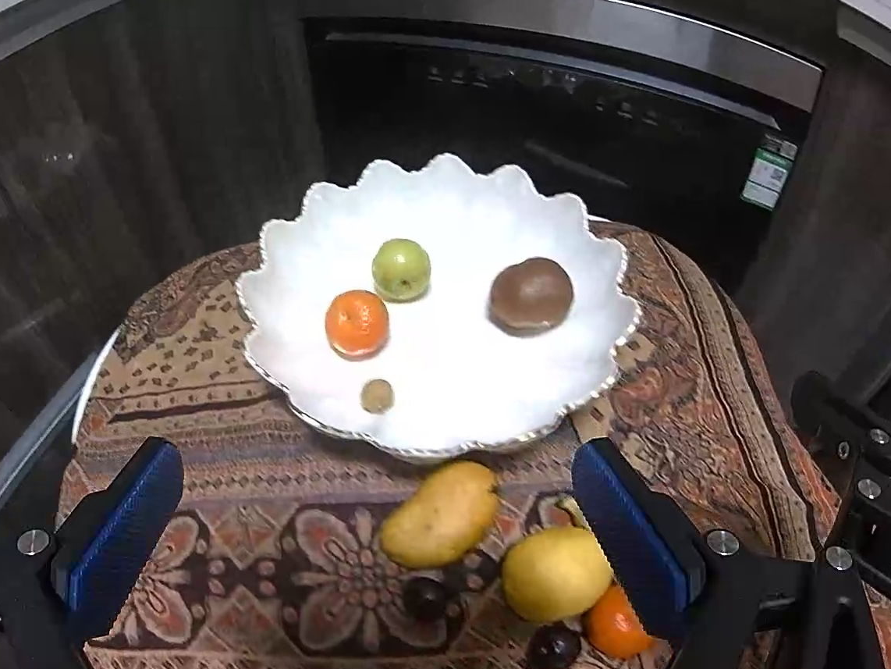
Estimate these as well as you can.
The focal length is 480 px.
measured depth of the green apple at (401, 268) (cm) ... 37
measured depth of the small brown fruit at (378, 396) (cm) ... 32
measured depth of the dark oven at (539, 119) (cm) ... 48
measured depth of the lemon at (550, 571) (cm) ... 21
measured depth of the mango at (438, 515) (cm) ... 25
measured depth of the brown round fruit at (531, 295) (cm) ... 34
